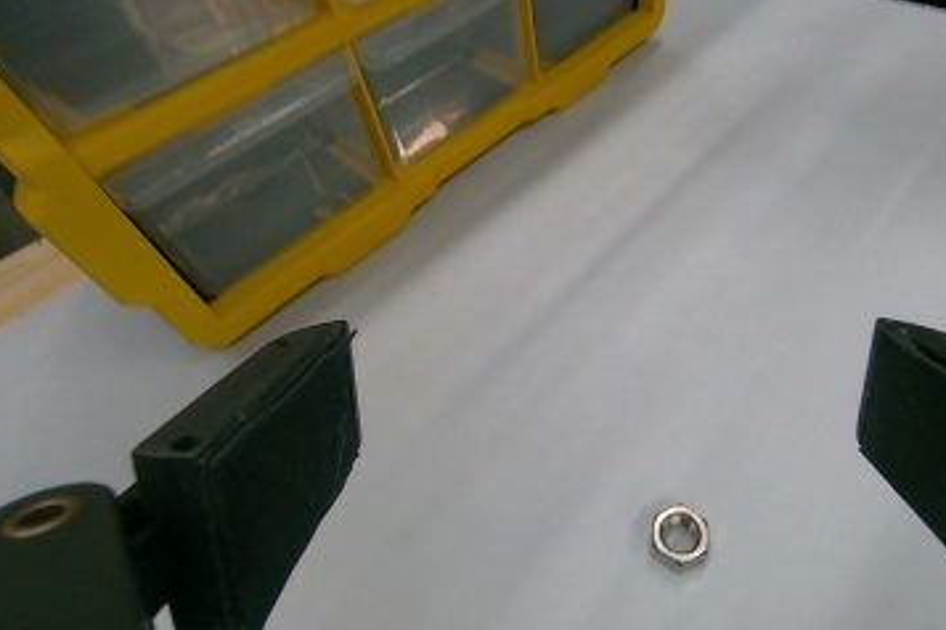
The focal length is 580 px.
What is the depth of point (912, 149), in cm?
34.8
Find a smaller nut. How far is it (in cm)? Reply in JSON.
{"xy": [679, 538], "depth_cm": 22.5}
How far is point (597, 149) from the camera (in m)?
0.373
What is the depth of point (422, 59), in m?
0.309
